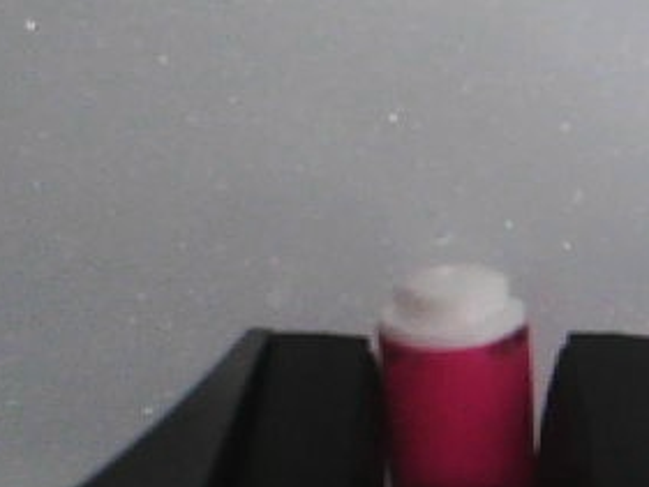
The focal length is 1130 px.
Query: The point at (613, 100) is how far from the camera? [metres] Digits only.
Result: 0.119
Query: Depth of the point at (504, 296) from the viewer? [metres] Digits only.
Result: 0.108
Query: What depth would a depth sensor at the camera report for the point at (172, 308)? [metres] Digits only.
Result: 0.129
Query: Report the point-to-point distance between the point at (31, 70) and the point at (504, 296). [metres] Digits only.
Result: 0.057
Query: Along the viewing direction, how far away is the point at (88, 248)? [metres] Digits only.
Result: 0.129
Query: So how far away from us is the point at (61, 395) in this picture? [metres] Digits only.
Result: 0.132
